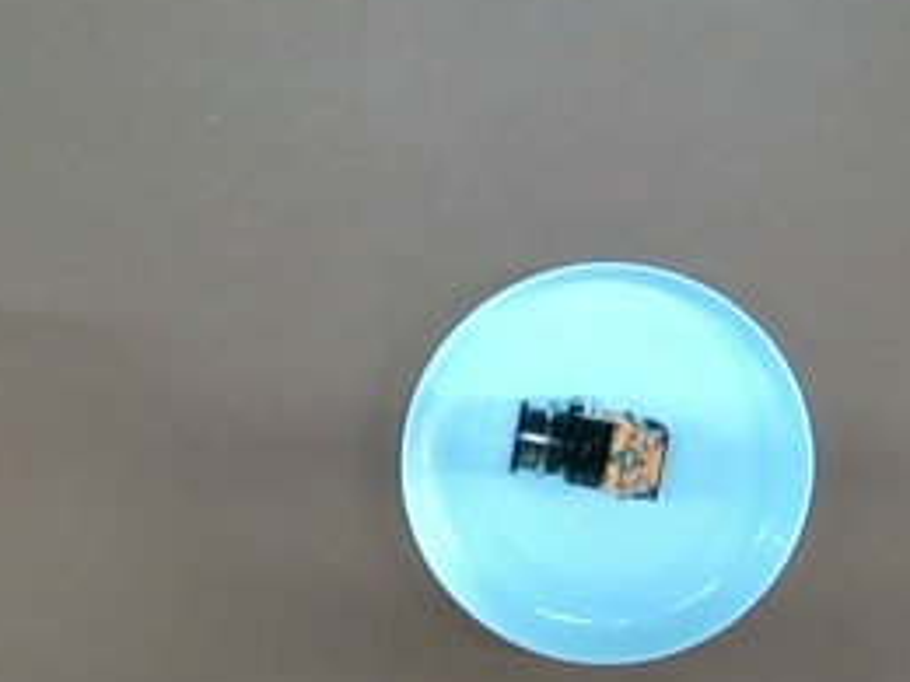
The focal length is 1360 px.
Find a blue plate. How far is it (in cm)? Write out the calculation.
Position in the image: (575, 571)
Endpoints: (404, 463), (813, 463)
Size in pixels = 813 − 404 = 409 px
Physical size ≈ 18.6 cm
Depth = focal length × physical size / size in pixels = 1360 × 18.6 / 409 = 61.8 cm
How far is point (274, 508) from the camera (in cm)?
64.2
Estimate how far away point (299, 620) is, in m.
0.650
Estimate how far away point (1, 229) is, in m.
0.623
